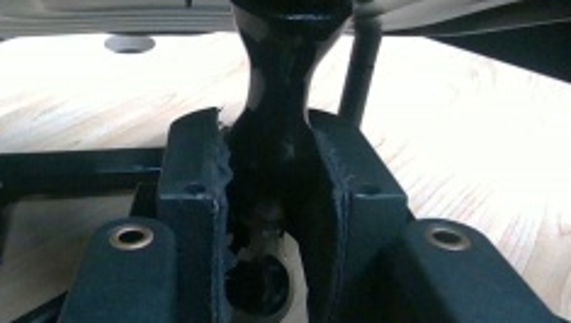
the thin black post seen at <275, 122> depth (from camera) (cm)	9
dist the thin black post seen at <275, 122> to the spot at pixel <1, 214> (cm)	26
lens-to-spot at pixel <40, 61> distance (cm)	45
farther from camera (the spot at pixel <1, 214> vs the spot at pixel <139, 309>)	spot at pixel <1, 214>
farther from viewpoint the spot at pixel <3, 52> vs the spot at pixel <139, 229>	spot at pixel <3, 52>
depth reading for the spot at pixel <15, 71> (cm)	43
measured depth of the spot at pixel <513, 76> (cm)	54
3D distance between the spot at pixel <15, 71> and the spot at pixel <139, 309> (cm)	44
